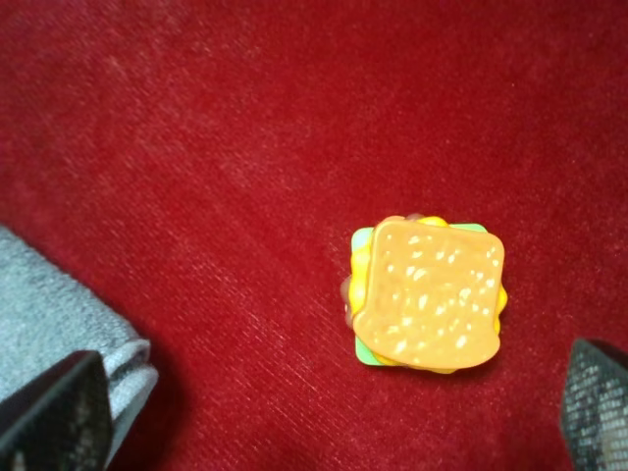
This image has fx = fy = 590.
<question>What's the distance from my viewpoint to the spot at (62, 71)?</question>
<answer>239 millimetres.</answer>
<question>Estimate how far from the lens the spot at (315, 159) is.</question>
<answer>238 millimetres.</answer>
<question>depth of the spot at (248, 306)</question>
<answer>236 millimetres.</answer>
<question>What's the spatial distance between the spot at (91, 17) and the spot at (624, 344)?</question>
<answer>248 millimetres.</answer>
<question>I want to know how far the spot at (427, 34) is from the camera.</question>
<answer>239 millimetres.</answer>
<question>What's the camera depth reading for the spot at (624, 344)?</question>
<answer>234 millimetres.</answer>
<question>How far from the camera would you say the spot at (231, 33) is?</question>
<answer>239 millimetres.</answer>
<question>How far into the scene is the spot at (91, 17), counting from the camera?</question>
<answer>240 millimetres.</answer>
